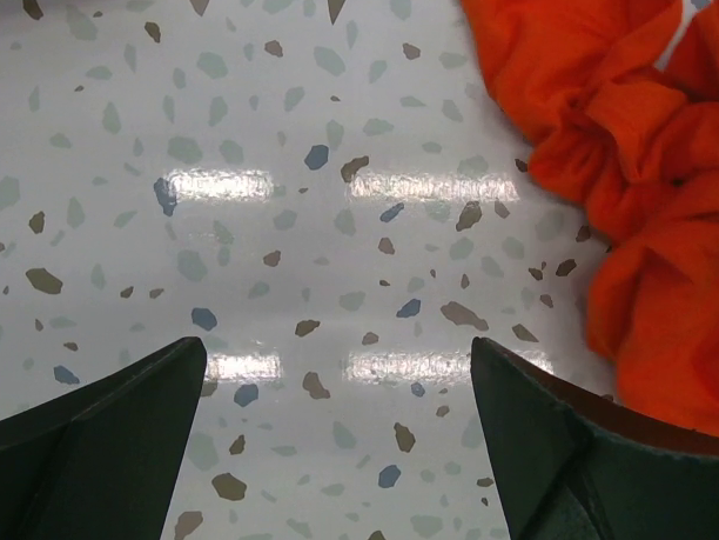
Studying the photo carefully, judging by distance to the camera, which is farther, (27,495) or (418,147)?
(418,147)

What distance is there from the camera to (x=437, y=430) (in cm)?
27.8

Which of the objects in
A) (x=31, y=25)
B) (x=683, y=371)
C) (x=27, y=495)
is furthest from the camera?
(x=31, y=25)

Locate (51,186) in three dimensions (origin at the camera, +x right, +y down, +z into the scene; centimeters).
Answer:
(-17.4, -4.7, 25.7)

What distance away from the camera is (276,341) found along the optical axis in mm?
269

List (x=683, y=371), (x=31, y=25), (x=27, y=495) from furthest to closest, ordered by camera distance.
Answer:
(x=31, y=25) → (x=683, y=371) → (x=27, y=495)

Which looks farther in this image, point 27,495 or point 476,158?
point 476,158

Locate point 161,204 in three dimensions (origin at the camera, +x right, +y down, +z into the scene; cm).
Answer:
(-11.3, -3.8, 26.1)

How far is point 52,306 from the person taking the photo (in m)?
0.261

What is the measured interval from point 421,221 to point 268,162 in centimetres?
9.5

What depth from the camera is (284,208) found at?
26.5cm

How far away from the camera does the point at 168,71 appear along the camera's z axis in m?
0.257

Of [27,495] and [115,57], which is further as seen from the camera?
[115,57]

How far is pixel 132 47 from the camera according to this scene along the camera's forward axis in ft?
0.836

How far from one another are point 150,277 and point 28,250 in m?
0.070

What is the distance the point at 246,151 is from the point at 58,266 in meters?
0.126

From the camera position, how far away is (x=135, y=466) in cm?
10.1

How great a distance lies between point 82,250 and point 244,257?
0.302 ft

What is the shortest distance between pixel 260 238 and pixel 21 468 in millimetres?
204

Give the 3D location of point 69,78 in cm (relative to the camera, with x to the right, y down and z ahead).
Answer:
(-16.2, -10.7, 25.4)

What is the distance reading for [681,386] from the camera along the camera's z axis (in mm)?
232

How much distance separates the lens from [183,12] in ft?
0.837

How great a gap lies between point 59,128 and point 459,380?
0.895 ft
